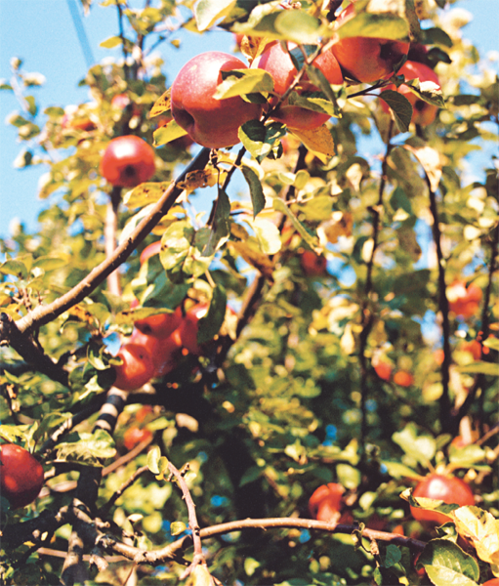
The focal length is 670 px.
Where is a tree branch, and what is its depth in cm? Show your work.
Pixel: (115, 258)
Endpoints: (21, 332), (209, 150)
Apparent span = sqrt((209 - 21)^2 + (332 - 150)^2) = 262 px
Actual span: about 25.2 cm
Depth = focal length * actual span / apparent span = 670 * 25.2 / 262 = 64.4 cm
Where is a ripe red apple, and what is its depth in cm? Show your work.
Pixel: (203, 103)
Endpoints: (196, 56), (223, 146)
Apparent span = sqrt((223 - 196)^2 + (146 - 56)^2) = 94 px
Actual span: about 8.0 cm
Depth = focal length * actual span / apparent span = 670 * 8.0 / 94 = 57.0 cm
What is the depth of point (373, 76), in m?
0.578
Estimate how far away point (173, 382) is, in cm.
90.2
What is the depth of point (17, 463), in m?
0.672
